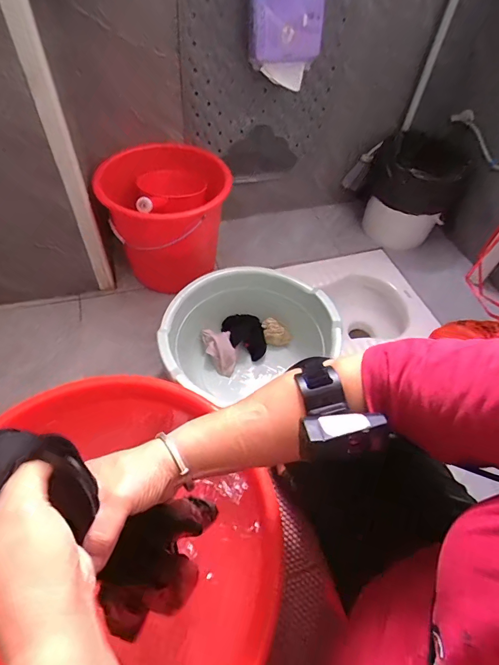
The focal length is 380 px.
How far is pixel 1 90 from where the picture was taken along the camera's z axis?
652 mm

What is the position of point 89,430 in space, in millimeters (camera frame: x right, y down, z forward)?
(-292, 179, 684)

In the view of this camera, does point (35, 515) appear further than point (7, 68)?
No

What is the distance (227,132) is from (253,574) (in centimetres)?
103.3

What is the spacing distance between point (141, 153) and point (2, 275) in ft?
1.494

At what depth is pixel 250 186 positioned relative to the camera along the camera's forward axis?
4.033ft

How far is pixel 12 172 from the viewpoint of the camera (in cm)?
76.0

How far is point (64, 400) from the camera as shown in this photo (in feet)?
2.209

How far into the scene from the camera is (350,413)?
0.309 m

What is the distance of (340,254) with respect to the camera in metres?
1.217

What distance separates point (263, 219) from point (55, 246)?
63.1cm

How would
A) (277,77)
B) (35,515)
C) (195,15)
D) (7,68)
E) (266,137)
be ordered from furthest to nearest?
(266,137)
(277,77)
(195,15)
(7,68)
(35,515)

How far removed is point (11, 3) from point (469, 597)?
88.1 centimetres

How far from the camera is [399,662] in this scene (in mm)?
282

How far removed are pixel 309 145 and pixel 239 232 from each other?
1.115 ft

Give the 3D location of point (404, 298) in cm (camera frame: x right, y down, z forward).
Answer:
(46.5, -10.1, 112.8)

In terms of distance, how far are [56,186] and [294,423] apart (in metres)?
0.766

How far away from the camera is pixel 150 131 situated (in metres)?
1.034

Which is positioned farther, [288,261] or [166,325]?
[288,261]

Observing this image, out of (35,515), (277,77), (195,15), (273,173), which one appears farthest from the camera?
(273,173)

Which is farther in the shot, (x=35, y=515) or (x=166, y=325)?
(x=166, y=325)

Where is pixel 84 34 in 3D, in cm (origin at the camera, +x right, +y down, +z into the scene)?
(-36.3, -65.7, 82.6)

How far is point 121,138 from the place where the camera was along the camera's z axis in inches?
41.59
